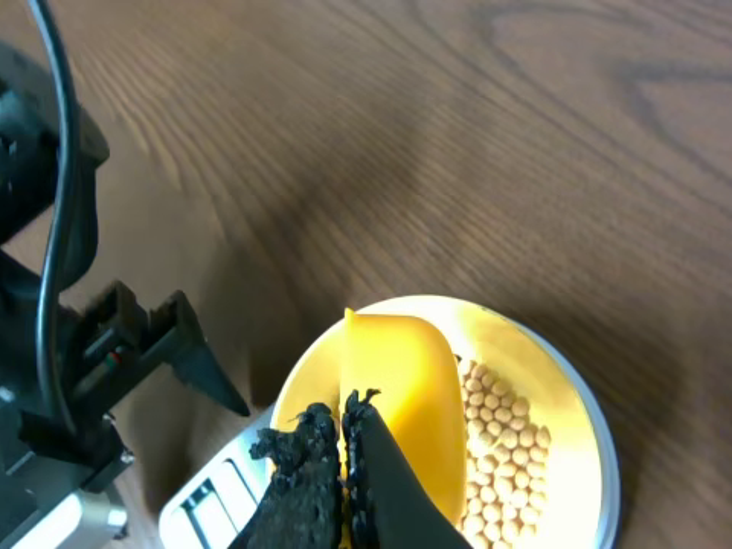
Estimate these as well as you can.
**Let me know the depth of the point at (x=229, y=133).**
395 mm

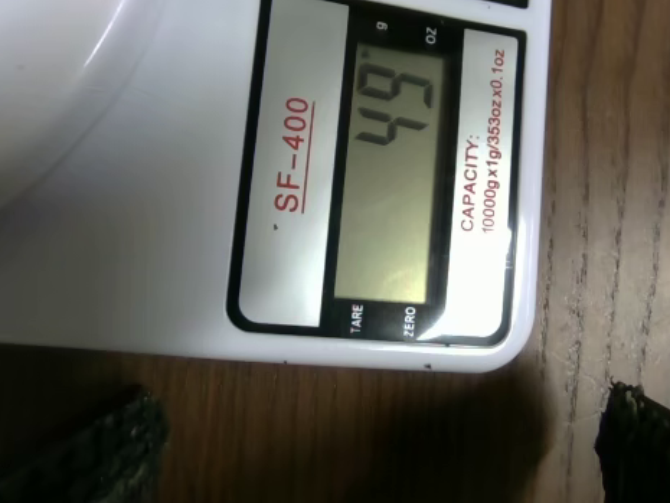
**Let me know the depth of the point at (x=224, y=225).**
91 mm

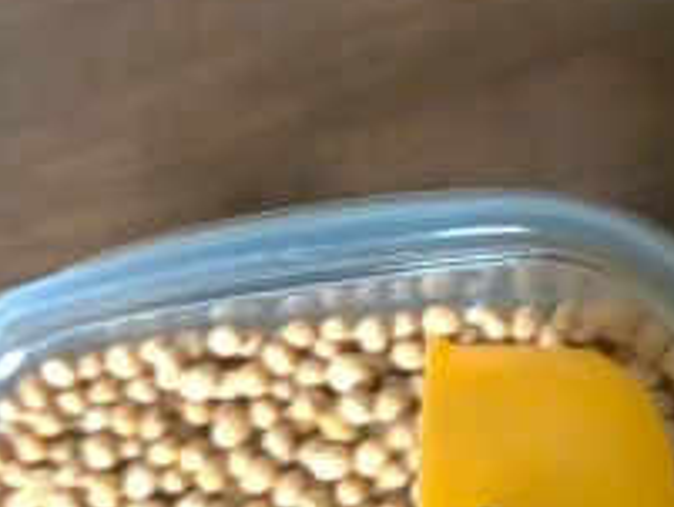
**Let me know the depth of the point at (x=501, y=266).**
170 mm

